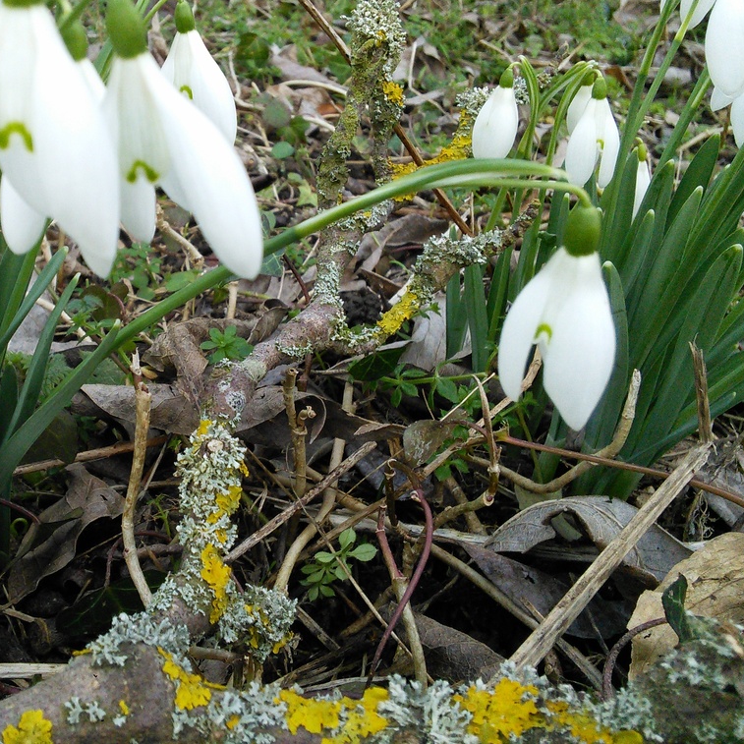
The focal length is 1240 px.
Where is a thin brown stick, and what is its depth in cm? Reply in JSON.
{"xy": [608, 560], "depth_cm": 21.2}
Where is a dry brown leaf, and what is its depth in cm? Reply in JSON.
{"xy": [595, 530], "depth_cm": 23.0}
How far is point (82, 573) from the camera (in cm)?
23.7
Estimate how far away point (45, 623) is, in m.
0.224
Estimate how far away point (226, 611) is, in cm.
20.3
